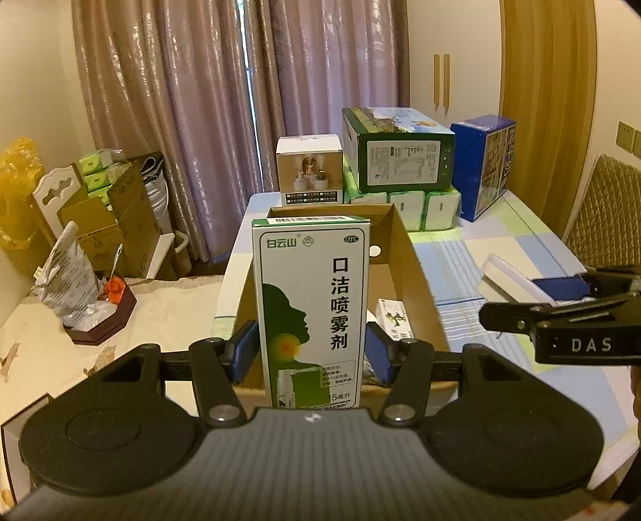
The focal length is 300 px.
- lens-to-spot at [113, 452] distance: 3.9 centimetres
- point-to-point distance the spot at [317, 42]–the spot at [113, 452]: 160.0 centimetres
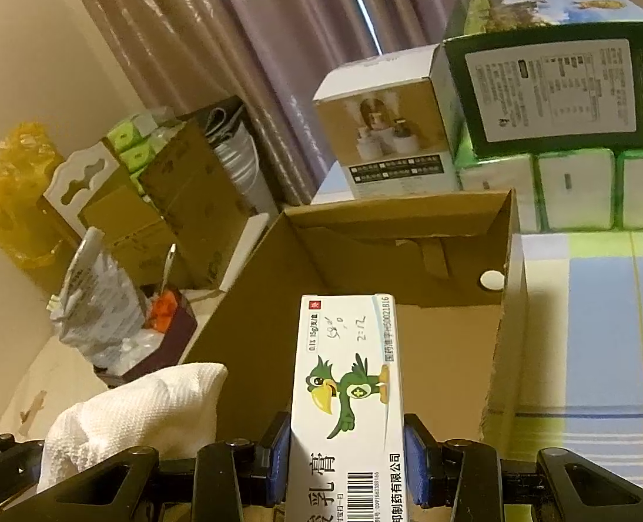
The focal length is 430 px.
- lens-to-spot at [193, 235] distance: 119.0 centimetres
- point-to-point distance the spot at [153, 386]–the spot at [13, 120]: 164.1 centimetres
